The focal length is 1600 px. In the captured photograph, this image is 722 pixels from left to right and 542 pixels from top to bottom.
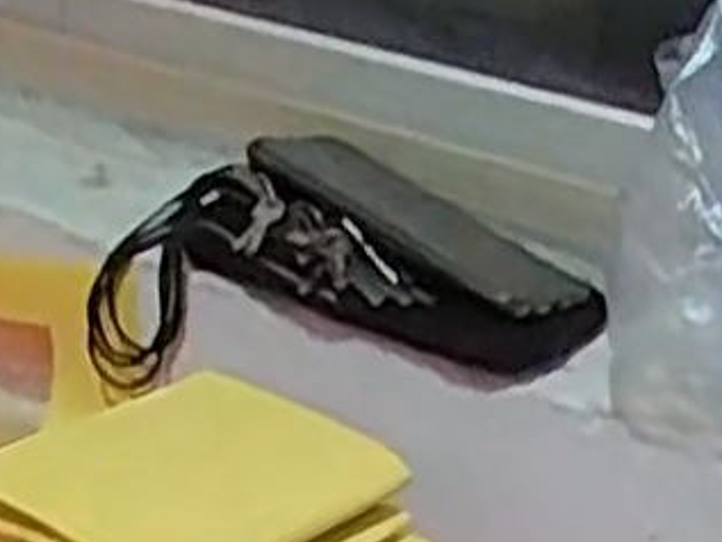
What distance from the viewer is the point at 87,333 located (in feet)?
2.548

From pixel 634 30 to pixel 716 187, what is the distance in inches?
19.28

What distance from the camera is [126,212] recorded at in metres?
0.821

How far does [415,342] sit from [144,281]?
0.145m

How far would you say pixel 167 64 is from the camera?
0.870m

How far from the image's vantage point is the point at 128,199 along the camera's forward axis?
83.1 cm

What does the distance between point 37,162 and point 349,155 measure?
19.5 cm

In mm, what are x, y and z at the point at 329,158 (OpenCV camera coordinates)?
(-16, -54, 779)

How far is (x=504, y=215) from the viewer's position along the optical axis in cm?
75.9

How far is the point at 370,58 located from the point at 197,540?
355 mm

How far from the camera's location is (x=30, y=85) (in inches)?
35.15

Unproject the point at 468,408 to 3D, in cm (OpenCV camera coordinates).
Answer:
(5.1, 6.6, 77.9)

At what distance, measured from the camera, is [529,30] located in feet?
3.418

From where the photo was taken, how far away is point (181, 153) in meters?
0.859

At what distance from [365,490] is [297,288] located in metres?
0.124

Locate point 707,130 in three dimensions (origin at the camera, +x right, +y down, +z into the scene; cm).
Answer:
(13.3, -5.4, 63.8)

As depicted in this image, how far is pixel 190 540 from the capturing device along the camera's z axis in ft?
1.800
